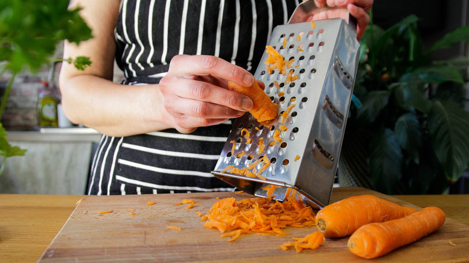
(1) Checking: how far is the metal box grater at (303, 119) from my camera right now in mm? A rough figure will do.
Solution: 466 mm
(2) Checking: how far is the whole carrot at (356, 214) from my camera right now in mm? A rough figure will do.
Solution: 448 mm
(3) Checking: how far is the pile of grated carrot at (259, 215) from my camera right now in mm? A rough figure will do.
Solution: 454 mm
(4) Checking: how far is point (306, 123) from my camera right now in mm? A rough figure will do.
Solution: 461 mm
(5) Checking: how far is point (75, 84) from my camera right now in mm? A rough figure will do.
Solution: 614 mm
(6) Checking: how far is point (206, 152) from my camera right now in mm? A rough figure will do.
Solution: 613 mm
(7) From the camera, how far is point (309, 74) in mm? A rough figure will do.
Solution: 496 mm
